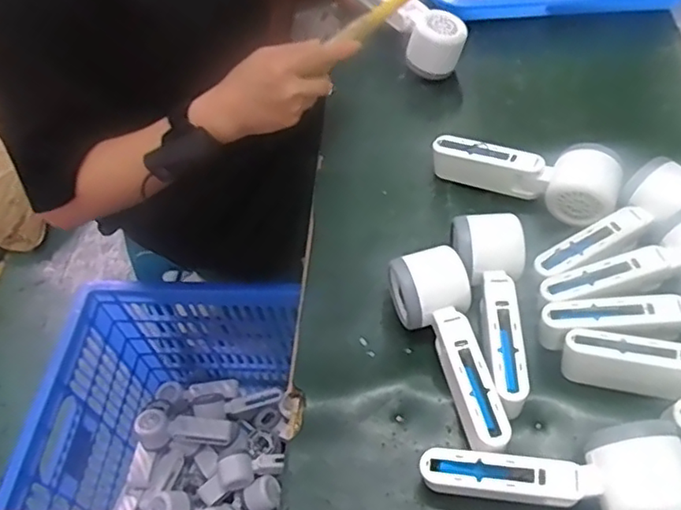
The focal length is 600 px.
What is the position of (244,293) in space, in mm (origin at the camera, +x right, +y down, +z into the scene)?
(-151, 62, 949)

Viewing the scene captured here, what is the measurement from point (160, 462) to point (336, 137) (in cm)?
72.9

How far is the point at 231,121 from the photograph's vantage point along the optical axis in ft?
1.861

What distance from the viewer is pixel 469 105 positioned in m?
0.656

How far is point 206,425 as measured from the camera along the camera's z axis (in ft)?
3.503

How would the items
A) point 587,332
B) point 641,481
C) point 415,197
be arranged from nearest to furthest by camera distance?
point 641,481, point 587,332, point 415,197

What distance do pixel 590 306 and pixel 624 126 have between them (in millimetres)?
260

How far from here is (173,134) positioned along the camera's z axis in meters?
0.567

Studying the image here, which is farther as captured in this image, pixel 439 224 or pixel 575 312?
pixel 439 224

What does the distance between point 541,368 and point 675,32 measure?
1.528 ft

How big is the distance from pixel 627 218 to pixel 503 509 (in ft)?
0.827

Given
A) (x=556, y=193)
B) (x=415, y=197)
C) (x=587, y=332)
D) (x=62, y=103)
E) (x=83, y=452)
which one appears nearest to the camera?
(x=587, y=332)

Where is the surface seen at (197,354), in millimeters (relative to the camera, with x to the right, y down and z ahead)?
(-267, 186, 1121)

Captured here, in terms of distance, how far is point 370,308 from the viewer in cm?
51.6

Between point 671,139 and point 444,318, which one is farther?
point 671,139

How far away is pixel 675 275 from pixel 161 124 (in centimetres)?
47.2

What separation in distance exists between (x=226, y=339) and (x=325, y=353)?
623mm

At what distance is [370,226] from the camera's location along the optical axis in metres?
0.569

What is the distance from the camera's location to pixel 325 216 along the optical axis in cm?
58.1

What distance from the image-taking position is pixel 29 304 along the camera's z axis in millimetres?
1395

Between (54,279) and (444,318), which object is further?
(54,279)

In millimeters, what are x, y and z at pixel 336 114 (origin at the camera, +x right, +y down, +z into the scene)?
(-5, -154, 658)

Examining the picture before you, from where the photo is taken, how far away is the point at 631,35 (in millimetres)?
692
